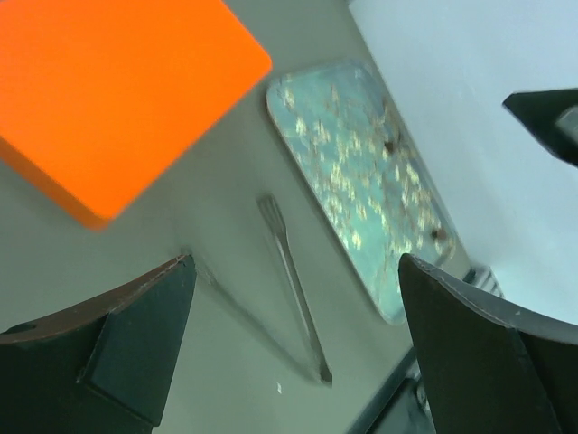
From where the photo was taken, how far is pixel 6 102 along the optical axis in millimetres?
294

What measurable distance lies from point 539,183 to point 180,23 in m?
0.71

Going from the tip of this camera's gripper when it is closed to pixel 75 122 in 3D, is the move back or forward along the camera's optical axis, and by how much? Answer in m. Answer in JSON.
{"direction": "forward", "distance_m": 0.173}

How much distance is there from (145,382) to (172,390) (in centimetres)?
32.3

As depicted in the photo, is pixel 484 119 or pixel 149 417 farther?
pixel 484 119

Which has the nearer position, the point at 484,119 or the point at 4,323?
the point at 4,323

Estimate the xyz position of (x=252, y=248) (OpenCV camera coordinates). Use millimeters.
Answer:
(-56, 41, 479)

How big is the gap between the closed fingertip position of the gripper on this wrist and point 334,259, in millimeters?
420

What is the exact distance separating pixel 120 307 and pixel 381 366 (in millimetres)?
558

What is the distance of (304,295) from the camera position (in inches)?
20.10

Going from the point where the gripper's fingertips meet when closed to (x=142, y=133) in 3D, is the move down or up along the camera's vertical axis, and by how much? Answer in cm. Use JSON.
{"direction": "up", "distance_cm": 10.5}

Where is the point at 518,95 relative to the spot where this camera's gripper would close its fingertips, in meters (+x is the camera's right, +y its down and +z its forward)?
(0.198, -0.127, 0.160)

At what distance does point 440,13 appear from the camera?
701 mm

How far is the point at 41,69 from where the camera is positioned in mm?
314

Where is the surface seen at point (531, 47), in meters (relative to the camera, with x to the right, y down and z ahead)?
(0.426, -0.304, 0.625)

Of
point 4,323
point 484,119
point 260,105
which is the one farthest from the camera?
point 484,119

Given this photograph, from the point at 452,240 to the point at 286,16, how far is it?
56.8 centimetres

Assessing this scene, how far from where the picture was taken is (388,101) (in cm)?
76.2

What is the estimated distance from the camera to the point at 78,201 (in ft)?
1.03

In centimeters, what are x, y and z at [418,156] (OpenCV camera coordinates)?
(27.7, -13.4, 78.0)

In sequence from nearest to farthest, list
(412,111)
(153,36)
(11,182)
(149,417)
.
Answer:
(149,417)
(11,182)
(153,36)
(412,111)

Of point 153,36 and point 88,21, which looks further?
point 153,36

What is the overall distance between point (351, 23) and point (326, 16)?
7.7 centimetres

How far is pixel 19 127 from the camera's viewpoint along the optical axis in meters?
0.30

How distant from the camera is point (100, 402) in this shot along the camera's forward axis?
0.08 metres

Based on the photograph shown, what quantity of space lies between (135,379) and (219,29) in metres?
0.45

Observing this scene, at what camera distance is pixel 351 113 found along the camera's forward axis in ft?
2.20
